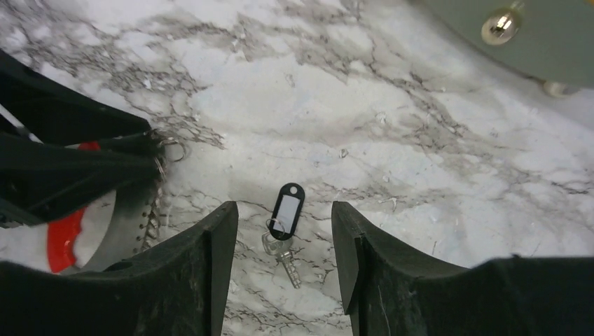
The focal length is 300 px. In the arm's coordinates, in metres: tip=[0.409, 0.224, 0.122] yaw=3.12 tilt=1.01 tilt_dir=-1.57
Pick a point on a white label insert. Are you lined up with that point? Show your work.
White label insert: at (285, 208)
Where the gripper would land, going straight down: (293, 208)
Gap right in the picture ~ -0.007 m
Gap up in the picture ~ 0.000 m
Picture right, in the arm's axes = (cos(yaw), sin(yaw)) = (cos(3.12), sin(3.12)) = (-1.000, 0.022)
Picture up, in the arm's axes = (-sin(yaw), cos(yaw)) = (-0.022, -1.000)
Move = gap right * picture right + gap up * picture up = -0.007 * (-1.000, 0.022) + 0.000 * (-0.022, -1.000) = (0.007, 0.000) m
Goal = tip + move = (0.409, 0.224) + (0.007, 0.000) = (0.416, 0.224) m
Length of the move = sqrt(0.007**2 + 0.000**2) = 0.007 m
Lined up (within 0.02 m)? 0.007 < 0.02, so yes
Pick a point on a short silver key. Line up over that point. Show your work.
Short silver key: at (288, 264)
Where the gripper would land, going straight down: (293, 208)
Gap right in the picture ~ -0.005 m
Gap up in the picture ~ -0.046 m
Picture right, in the arm's axes = (cos(yaw), sin(yaw)) = (cos(3.12), sin(3.12)) = (-1.000, 0.022)
Picture up, in the arm's axes = (-sin(yaw), cos(yaw)) = (-0.022, -1.000)
Move = gap right * picture right + gap up * picture up = -0.005 * (-1.000, 0.022) + (-0.046) * (-0.022, -1.000) = (0.006, 0.046) m
Goal = tip + move = (0.409, 0.224) + (0.006, 0.046) = (0.415, 0.270) m
Length of the move = sqrt(0.006**2 + 0.046**2) = 0.046 m
Lined up to begin with (within 0.02 m)? 0.046 >= 0.02, so no
